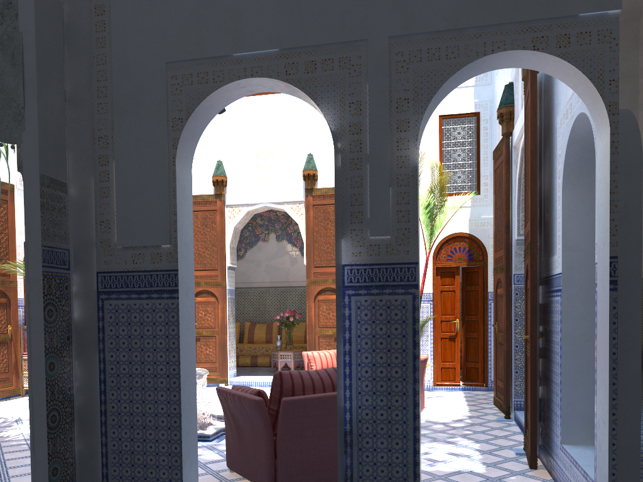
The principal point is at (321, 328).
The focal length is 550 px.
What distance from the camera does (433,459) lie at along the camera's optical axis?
12.1ft

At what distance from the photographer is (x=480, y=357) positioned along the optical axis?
665cm

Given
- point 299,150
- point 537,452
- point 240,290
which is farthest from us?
point 240,290

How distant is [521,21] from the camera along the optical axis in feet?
6.77

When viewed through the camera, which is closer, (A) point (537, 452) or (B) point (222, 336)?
(A) point (537, 452)

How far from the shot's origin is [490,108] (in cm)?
647

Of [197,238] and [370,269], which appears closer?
[370,269]

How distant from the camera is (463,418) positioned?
5.02 metres

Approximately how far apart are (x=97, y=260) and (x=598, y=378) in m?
2.14

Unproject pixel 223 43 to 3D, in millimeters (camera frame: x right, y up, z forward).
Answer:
(-409, 1191, 2303)

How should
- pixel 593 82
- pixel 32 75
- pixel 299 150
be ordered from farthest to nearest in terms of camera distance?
1. pixel 299 150
2. pixel 32 75
3. pixel 593 82

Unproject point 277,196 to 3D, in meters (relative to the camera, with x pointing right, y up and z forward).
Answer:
(-0.56, 1.69, 7.04)

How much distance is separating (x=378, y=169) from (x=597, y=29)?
926 mm

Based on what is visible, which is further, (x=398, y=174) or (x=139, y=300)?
(x=139, y=300)

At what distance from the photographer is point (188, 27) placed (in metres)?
2.33

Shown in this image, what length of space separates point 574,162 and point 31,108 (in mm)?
2570

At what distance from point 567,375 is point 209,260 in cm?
520

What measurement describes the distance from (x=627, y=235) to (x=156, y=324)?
80.4 inches

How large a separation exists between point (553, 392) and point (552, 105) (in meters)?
1.66

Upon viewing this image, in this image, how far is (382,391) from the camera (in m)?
2.22

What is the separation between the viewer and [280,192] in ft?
23.1

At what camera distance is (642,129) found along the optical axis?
8.08 m

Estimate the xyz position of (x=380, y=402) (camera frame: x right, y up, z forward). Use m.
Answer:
(0.24, -0.30, 2.23)
